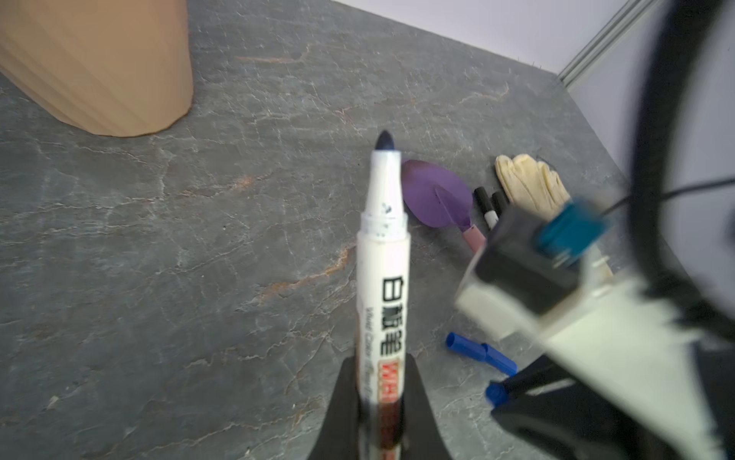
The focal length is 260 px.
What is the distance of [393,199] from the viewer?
61mm

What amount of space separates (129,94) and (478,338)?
1.138ft

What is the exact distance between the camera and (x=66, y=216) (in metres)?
0.186

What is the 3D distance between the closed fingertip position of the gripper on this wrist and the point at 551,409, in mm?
102

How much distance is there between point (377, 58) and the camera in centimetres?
40.6

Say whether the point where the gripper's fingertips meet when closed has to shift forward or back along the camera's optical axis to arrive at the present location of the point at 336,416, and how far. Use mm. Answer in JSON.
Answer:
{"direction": "back", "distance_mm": 27}

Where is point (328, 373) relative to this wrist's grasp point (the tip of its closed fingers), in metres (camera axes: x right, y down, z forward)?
(-0.033, 0.054, 0.103)

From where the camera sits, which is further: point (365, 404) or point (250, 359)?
point (250, 359)

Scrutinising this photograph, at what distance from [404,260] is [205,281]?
193 millimetres

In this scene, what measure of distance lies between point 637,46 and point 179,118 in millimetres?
858

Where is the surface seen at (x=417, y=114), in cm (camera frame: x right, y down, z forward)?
(6.5, -15.1, 37.6)

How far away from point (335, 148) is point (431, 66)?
10.84 inches

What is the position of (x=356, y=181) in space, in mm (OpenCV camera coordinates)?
(-17, -46, 287)

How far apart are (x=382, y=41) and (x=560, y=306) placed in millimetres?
467

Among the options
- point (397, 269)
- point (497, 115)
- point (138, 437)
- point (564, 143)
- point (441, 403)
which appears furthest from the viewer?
point (564, 143)

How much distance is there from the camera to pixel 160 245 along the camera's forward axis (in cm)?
19.7

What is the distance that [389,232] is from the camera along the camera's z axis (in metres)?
0.061

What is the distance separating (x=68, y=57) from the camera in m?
0.154

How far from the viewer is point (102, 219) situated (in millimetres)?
192

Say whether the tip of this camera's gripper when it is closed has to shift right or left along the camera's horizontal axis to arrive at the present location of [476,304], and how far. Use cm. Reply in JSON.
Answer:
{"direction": "right", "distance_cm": 4.6}

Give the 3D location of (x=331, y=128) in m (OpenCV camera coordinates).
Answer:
(-0.048, -0.108, 0.308)

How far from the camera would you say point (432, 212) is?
0.279 meters

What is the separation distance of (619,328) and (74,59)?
0.310 meters

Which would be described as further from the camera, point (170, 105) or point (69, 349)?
point (170, 105)

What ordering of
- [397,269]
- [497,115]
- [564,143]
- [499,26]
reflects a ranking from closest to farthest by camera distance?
[397,269] < [497,115] < [564,143] < [499,26]

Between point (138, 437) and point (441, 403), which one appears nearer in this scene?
point (138, 437)

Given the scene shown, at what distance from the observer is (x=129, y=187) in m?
0.208
